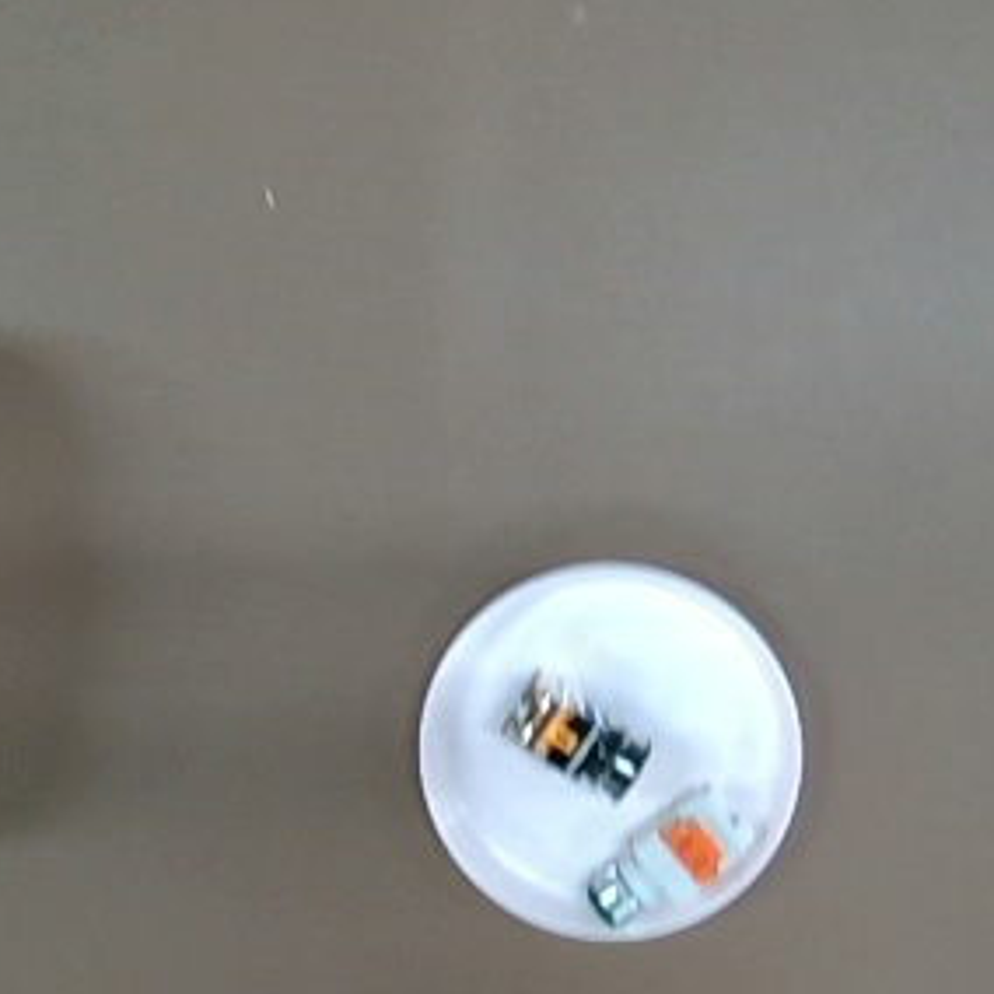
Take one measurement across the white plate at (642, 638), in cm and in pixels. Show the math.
Physical span ≈ 18.5 cm
Edges: (421, 752), (803, 752)
Span in pixels = 803 - 421 = 382 px
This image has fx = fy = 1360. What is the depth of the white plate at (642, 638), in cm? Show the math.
Depth = focal length × physical span / span in pixels = 1360 × 18.5 / 382 = 65.9 cm
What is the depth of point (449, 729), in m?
0.659
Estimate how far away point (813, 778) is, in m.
0.670
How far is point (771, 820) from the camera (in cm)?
66.4
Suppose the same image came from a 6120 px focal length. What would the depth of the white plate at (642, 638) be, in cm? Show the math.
Depth = focal length × physical span / span in pixels = 6120 × 18.5 / 382 = 296.4 cm
